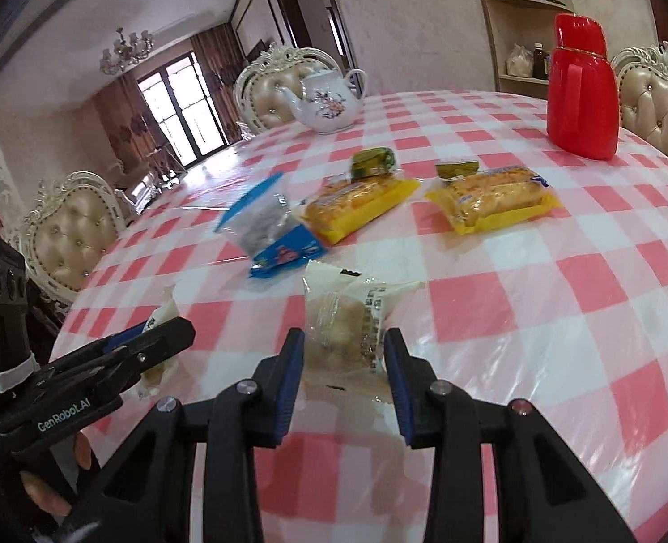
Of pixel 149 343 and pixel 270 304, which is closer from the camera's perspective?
pixel 149 343

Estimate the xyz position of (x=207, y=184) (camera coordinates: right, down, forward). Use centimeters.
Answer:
(-27.8, -18.8, 53.7)

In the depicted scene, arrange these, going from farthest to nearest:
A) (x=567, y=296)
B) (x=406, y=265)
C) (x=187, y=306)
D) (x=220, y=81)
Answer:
(x=220, y=81), (x=187, y=306), (x=406, y=265), (x=567, y=296)

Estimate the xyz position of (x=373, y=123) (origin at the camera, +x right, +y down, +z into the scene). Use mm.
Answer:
(82, -315, 523)

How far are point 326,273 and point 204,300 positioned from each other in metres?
0.171

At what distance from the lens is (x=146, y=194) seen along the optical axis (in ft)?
10.523

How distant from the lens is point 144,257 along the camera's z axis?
0.377 meters

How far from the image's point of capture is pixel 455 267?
0.197m

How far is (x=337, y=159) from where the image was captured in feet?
1.366

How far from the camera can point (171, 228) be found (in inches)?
16.69

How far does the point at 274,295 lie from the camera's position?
23.0cm

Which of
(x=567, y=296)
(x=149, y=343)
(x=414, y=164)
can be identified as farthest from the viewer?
(x=414, y=164)

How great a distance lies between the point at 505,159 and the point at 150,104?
5455 mm

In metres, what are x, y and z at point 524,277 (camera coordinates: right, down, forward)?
(0.141, 0.005, 0.169)

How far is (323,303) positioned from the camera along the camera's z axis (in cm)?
13.2

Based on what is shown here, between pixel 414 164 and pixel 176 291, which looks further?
pixel 414 164

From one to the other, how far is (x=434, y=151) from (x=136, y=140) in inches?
209.48

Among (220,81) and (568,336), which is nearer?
(568,336)

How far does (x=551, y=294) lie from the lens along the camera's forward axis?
151 millimetres

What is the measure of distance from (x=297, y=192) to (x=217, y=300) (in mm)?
189

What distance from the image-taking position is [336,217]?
23.4 cm

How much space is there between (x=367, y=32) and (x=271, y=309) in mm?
1644

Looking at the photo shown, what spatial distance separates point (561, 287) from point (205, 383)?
276 mm
